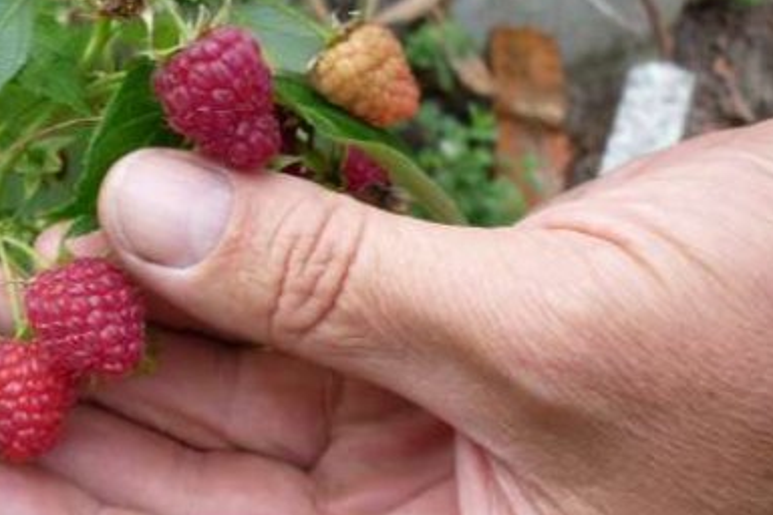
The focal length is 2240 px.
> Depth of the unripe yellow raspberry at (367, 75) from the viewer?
Approx. 38.4 centimeters.
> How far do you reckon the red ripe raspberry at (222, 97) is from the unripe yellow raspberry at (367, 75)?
Approx. 3.6 centimeters.
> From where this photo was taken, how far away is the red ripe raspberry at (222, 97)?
Approx. 36.0 centimeters.
